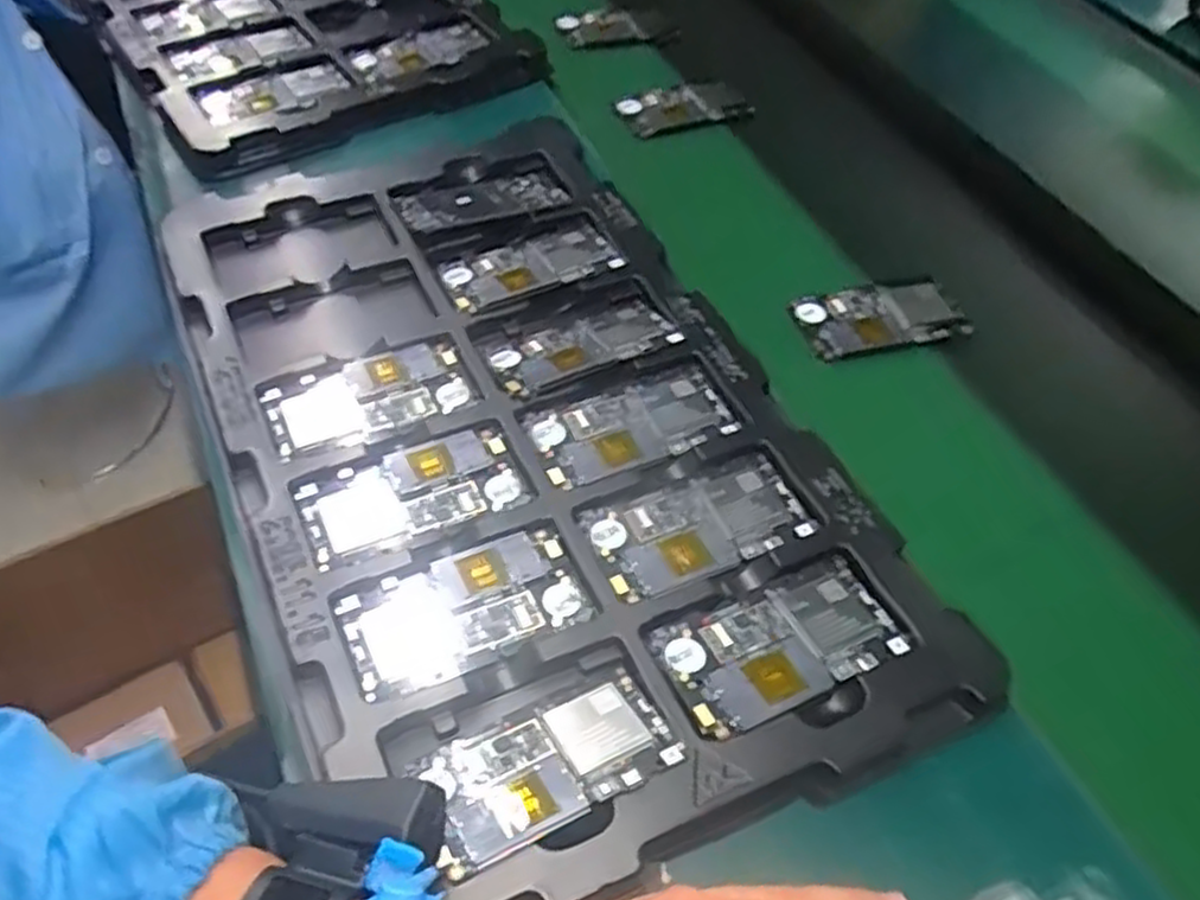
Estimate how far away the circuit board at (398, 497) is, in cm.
50.2
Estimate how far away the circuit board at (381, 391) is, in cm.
54.8
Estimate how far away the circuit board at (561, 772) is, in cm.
40.6
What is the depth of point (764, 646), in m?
0.44
